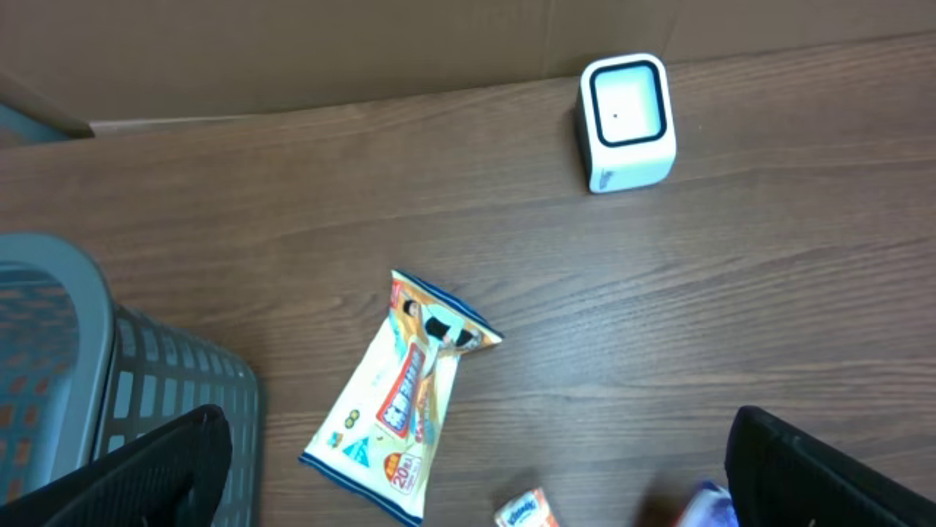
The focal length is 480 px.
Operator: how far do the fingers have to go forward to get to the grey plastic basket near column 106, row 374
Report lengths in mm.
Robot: 126 mm
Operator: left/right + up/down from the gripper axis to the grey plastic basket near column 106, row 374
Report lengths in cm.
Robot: Left 19.2 cm / down 8.9 cm
